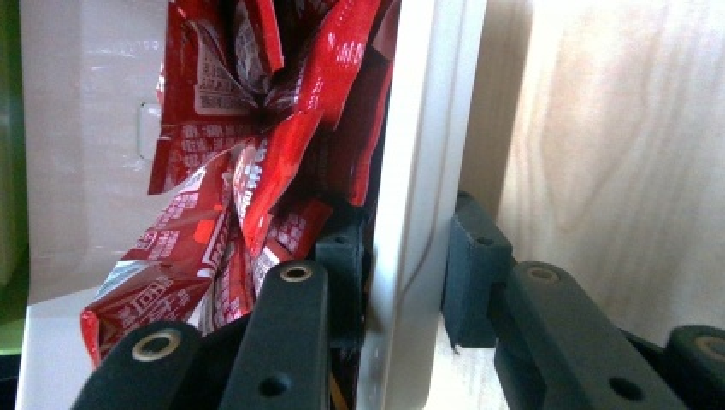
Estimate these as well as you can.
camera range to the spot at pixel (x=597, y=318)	6 cm
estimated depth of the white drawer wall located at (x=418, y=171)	8 cm
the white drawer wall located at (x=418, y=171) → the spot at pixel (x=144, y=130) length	12 cm
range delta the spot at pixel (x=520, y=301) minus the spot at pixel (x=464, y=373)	-6 cm
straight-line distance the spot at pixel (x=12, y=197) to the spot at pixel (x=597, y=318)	17 cm
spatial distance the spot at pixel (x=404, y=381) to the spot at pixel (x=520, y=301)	4 cm
